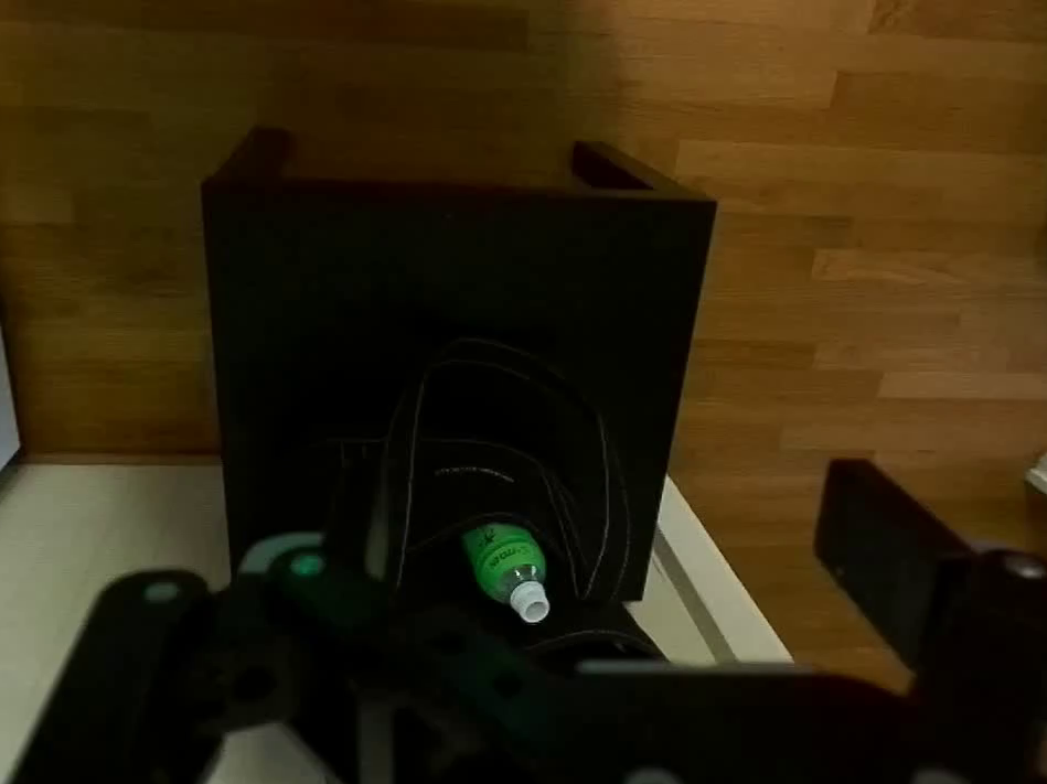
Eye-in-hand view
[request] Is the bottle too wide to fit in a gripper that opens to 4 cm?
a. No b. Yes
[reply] b
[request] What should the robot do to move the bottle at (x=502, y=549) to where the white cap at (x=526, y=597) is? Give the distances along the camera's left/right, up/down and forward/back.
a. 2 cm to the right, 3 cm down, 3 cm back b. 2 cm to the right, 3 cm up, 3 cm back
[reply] a
